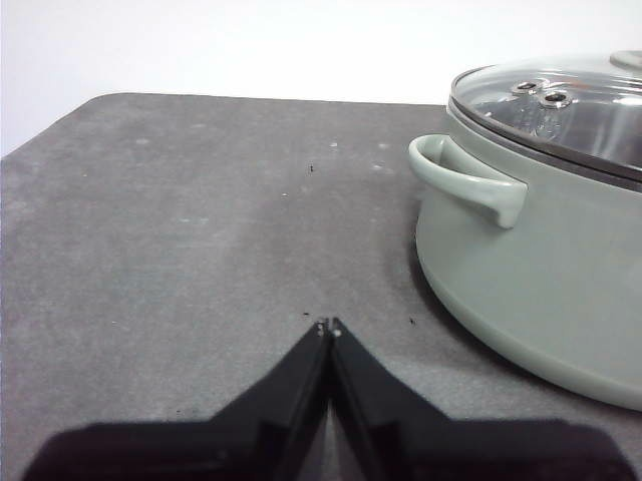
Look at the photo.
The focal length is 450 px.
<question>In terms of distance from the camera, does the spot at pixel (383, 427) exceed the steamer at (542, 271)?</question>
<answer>No</answer>
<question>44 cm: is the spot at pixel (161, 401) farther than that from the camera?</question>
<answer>No</answer>
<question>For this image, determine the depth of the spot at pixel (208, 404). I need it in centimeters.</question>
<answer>About 25.2 cm.</answer>
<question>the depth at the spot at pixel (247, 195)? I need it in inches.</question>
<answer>Around 18.2 in.</answer>
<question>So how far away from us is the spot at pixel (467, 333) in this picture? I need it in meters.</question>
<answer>It's about 0.305 m away.</answer>
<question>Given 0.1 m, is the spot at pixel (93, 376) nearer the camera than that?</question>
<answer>No</answer>
